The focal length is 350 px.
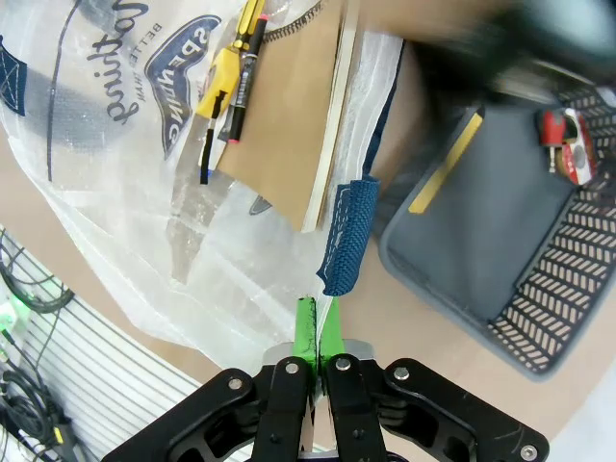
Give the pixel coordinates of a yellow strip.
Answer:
(445, 164)

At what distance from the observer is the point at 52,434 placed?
51.7 centimetres

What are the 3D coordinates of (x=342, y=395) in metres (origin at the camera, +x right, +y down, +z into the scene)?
(0.009, 0.043, 0.089)

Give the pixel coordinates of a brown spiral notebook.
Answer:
[288, 106]

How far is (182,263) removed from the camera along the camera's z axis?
1.070ft

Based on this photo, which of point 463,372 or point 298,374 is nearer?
point 298,374

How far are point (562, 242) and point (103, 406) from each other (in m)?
0.799

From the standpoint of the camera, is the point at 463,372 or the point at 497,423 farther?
the point at 463,372

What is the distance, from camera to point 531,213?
0.360 meters

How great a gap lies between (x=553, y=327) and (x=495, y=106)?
9.78 inches

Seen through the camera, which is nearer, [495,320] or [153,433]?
[153,433]

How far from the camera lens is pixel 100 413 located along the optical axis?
54.7 centimetres

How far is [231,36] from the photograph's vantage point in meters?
0.288

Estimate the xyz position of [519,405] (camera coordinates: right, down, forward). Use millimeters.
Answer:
(307, 245, 404)

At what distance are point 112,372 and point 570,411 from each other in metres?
0.803

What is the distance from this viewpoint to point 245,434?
96mm

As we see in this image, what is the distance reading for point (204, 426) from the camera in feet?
0.265

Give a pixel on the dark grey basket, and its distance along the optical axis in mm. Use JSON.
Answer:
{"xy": [540, 290], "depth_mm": 334}

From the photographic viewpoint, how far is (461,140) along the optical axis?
1.098 feet

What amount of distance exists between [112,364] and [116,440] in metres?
0.191
